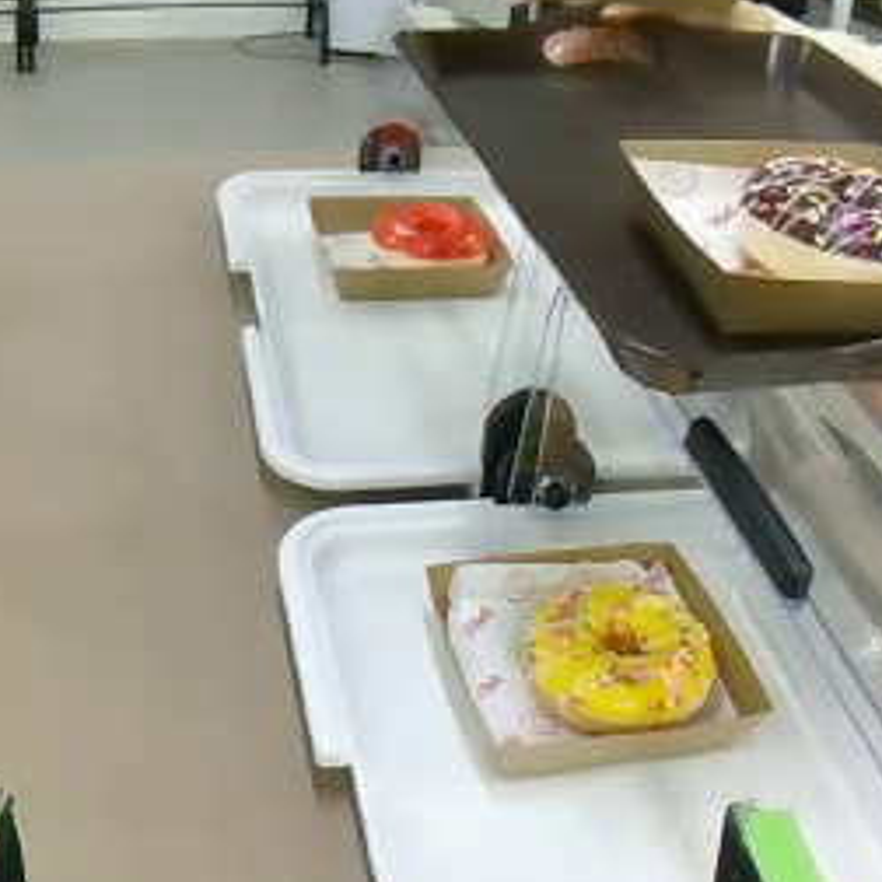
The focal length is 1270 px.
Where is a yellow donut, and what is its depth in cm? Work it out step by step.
Pixel: (617, 656)
Endpoints: (533, 659), (712, 659)
Span in pixels = 712 - 533 = 179 px
True span ≈ 8.9 cm
Distance = focal length × true span / span in pixels = 1270 × 8.9 / 179 = 63.1 cm
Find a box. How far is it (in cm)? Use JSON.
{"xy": [572, 750], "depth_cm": 57.5}
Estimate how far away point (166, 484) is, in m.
0.76
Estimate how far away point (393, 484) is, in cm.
73.4
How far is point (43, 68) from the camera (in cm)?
382.7
